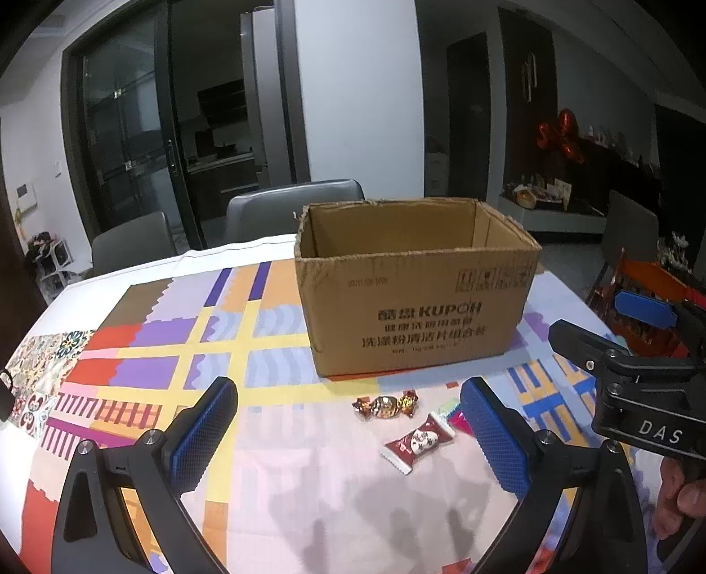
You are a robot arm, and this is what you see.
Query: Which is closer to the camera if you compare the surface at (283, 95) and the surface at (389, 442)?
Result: the surface at (389, 442)
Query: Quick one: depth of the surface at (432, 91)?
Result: roughly 278.0 cm
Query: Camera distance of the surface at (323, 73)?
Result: roughly 100.4 cm
